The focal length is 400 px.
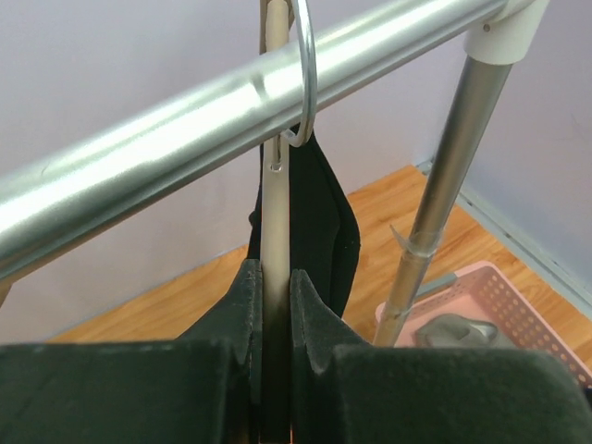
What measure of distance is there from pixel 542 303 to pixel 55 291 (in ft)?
2.49

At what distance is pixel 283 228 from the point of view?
13.9cm

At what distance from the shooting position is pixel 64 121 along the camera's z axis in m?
0.41

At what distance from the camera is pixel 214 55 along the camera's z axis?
45.3cm

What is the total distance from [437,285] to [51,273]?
21.51 inches

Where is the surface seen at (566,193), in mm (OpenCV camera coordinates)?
(465, -48, 694)

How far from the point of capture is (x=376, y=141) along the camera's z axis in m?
0.74

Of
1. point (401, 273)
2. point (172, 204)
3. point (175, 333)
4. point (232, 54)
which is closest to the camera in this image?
point (401, 273)

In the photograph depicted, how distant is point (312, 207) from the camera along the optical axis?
19.4 centimetres

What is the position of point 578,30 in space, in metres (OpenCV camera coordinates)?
(0.400, -0.272, 0.574)

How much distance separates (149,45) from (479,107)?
13.62 inches

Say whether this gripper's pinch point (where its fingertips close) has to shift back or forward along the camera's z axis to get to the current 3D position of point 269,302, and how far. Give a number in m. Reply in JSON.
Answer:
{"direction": "back", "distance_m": 0.029}

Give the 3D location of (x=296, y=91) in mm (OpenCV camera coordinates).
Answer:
(0, -33, 101)

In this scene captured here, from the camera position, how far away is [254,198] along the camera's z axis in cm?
66.0

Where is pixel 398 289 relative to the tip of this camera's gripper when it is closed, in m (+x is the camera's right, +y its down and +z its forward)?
(0.093, 0.038, 0.196)

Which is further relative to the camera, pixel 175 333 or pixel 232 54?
pixel 175 333

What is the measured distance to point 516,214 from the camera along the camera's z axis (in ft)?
2.62

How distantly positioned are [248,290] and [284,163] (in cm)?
5.7

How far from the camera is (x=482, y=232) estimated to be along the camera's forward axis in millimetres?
752

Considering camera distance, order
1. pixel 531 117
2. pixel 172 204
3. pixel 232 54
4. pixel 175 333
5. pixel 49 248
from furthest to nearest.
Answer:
1. pixel 531 117
2. pixel 175 333
3. pixel 172 204
4. pixel 232 54
5. pixel 49 248

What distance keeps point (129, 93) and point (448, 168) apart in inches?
13.90

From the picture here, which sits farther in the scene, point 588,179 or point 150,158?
point 588,179

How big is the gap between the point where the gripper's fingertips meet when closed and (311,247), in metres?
0.05

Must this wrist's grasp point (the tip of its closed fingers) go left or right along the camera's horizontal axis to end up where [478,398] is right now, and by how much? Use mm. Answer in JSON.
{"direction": "right", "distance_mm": 20}

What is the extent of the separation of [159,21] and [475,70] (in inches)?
13.28

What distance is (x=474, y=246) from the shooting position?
0.73 metres
